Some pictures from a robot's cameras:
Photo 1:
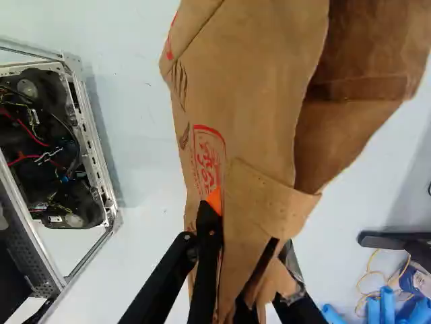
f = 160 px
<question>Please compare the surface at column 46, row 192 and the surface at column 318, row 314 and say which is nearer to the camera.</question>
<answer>I'd say the surface at column 318, row 314.</answer>
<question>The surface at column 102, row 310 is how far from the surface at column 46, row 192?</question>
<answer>Estimated: 87.3 cm.</answer>
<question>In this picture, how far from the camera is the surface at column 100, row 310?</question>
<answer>87.9 cm, roughly.</answer>
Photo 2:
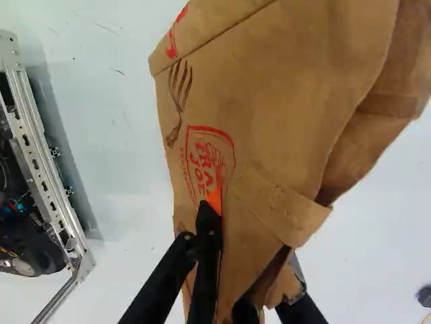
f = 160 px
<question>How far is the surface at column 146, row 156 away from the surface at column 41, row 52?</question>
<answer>Around 29.5 cm.</answer>
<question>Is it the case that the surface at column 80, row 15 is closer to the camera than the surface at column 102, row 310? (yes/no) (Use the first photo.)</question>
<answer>yes</answer>
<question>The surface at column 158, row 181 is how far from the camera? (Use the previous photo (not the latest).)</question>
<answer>Close to 61.0 cm.</answer>
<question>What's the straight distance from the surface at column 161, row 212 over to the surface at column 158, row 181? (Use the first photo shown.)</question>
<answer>It comes to 14.0 cm.</answer>
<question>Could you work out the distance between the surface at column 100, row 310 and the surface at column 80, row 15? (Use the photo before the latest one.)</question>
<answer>Roughly 134.2 cm in a straight line.</answer>
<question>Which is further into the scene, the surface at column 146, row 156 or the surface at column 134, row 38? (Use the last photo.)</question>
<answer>The more distant is the surface at column 146, row 156.</answer>
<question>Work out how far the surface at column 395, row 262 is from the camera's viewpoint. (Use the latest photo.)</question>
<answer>About 42.8 cm.</answer>
